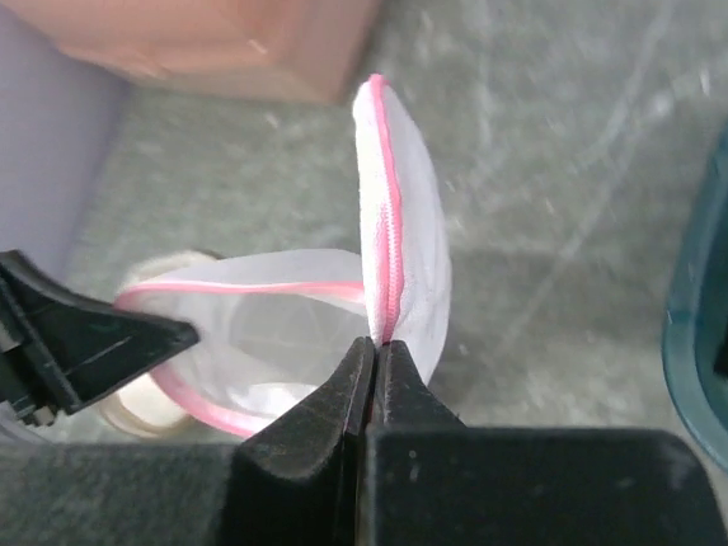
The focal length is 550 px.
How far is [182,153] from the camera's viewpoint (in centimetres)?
72.5

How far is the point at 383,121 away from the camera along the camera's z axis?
158 mm

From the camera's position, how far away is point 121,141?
2.681 feet

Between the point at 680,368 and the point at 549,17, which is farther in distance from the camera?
the point at 549,17

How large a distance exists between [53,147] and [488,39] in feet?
2.02

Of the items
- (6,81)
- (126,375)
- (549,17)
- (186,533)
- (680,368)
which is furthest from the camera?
(6,81)

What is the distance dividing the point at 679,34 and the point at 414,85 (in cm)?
23.3

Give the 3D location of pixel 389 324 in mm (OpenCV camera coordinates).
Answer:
(7, 13, 140)

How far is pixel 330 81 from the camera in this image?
1.851 feet

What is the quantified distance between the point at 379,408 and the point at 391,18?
22.47 inches

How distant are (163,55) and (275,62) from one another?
0.15 metres

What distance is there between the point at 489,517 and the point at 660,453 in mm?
11

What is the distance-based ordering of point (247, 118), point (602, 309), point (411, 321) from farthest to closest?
point (247, 118) > point (602, 309) > point (411, 321)

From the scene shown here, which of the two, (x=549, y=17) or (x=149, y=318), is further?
(x=549, y=17)

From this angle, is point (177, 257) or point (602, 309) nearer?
point (602, 309)

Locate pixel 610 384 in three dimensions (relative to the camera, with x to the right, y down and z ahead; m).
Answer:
(0.170, 0.077, 0.366)

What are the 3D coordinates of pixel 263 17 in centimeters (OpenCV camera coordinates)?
(-8.5, -22.0, 48.1)

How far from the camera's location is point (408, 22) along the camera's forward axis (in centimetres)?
56.7

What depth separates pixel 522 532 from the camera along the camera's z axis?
0.096 feet

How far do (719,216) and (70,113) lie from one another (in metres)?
0.82

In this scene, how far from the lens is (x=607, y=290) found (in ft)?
1.26

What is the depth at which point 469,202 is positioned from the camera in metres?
0.47

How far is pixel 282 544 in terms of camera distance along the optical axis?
46 millimetres
